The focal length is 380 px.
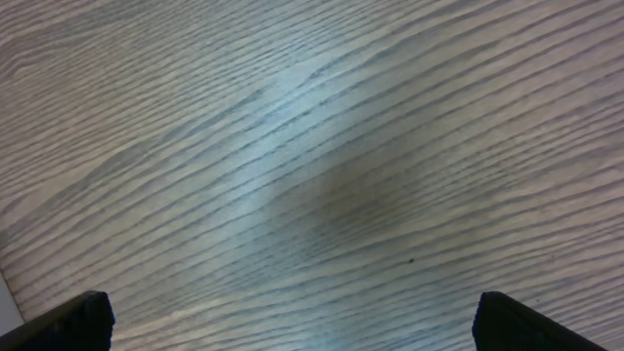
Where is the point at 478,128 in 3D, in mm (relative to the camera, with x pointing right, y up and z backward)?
(105, 29, -247)

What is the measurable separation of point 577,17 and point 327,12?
0.493ft

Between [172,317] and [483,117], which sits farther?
[172,317]

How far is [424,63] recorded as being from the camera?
24.4 cm

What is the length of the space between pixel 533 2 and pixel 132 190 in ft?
0.935

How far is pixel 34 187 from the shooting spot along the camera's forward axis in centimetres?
26.1

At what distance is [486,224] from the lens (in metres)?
0.253

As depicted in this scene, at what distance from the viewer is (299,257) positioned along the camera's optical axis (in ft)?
0.852

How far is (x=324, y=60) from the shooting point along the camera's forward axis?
246mm

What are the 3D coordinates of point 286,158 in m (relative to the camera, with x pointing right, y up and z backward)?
(-0.017, 0.011, -0.253)

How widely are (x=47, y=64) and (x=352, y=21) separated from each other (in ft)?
0.690

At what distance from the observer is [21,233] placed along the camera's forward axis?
265mm

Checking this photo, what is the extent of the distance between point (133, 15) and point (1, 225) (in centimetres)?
18.1

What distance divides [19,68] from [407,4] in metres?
0.267

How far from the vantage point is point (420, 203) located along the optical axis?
253 millimetres

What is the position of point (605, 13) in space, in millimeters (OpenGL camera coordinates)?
(175, 97, -238)

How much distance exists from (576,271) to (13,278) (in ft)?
1.287

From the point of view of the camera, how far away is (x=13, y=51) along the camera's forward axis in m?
0.252

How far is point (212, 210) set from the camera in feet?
0.847

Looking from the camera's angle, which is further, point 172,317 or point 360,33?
point 172,317
